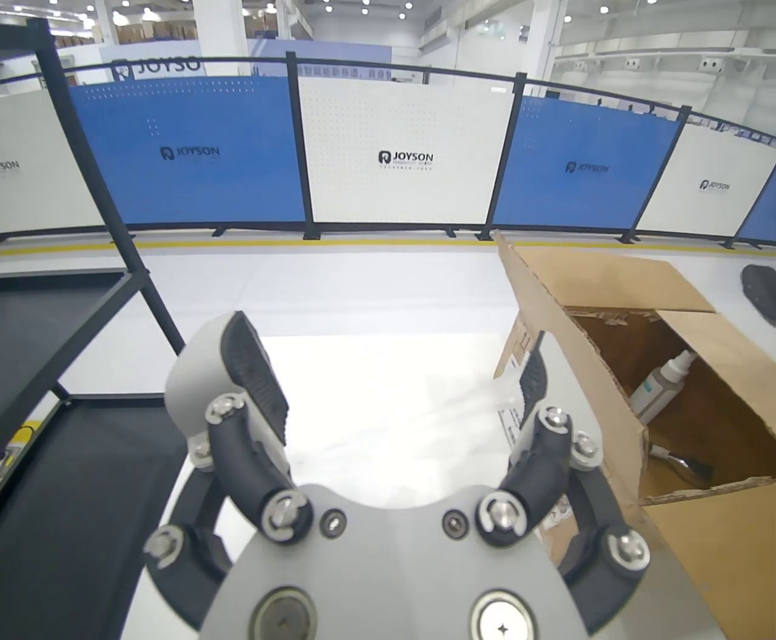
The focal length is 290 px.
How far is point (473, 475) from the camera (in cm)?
35.8
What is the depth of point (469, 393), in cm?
45.4
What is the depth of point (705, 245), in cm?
286.8
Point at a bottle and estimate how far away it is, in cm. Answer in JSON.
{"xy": [664, 383], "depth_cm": 35.5}
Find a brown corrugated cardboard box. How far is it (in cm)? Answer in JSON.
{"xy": [618, 316], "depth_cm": 37.8}
